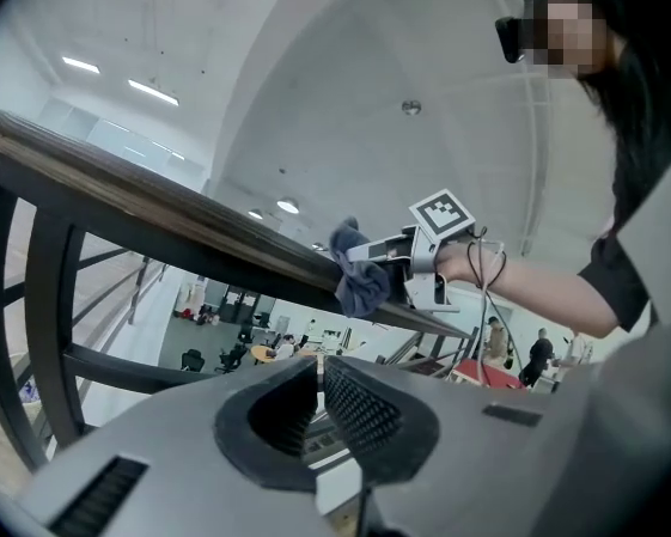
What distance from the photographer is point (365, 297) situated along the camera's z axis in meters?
0.29

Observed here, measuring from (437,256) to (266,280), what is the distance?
22.9 centimetres

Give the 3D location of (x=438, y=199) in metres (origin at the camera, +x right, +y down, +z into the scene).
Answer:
(0.145, -0.096, 0.227)

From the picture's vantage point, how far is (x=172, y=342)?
4.17 meters

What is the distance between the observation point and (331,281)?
29.0 cm

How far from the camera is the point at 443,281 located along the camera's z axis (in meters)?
0.23

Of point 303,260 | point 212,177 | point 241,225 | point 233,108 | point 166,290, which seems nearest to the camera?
point 241,225

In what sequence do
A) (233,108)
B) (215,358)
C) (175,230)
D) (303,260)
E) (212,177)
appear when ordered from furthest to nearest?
(215,358) → (212,177) → (233,108) → (303,260) → (175,230)

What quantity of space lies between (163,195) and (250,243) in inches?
4.29

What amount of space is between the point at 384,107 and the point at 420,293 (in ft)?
8.41

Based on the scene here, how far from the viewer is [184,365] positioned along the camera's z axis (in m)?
2.94

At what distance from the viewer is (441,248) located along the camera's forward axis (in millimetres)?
228

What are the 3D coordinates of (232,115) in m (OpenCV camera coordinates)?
(-1.054, -1.616, 1.365)

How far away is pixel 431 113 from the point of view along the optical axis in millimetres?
1589

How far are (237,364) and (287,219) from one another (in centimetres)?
539.4

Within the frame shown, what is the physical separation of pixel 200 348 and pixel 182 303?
2355mm

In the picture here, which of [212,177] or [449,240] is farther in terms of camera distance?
[212,177]

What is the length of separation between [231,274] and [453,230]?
0.928ft

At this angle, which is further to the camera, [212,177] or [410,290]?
[212,177]

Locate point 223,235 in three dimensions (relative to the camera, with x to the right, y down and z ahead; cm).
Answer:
(-12.4, -3.7, 17.6)

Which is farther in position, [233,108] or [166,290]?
[166,290]

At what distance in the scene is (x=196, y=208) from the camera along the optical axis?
0.506ft

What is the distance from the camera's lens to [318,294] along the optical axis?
0.29 metres
